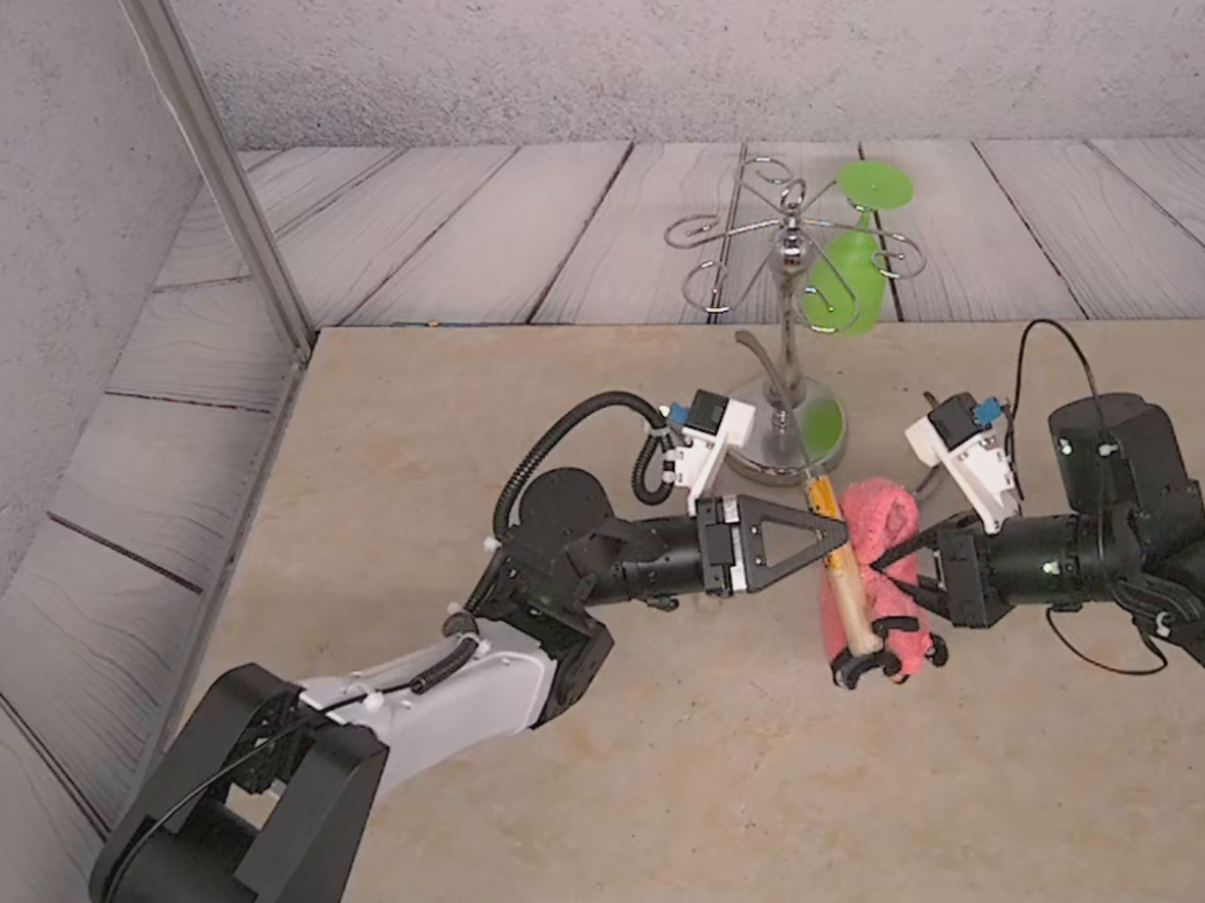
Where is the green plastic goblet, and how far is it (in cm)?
(851, 264), 100.5 cm
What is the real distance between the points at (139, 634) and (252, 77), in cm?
55.1
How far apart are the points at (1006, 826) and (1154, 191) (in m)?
0.698
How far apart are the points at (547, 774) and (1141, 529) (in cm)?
56.0
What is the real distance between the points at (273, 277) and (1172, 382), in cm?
106.0
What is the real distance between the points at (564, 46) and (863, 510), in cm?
57.6
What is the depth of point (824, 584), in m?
0.721
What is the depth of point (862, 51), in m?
1.009
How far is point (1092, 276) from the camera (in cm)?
122.7
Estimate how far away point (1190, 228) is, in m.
1.172
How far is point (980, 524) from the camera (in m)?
0.654
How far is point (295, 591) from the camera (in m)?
1.017
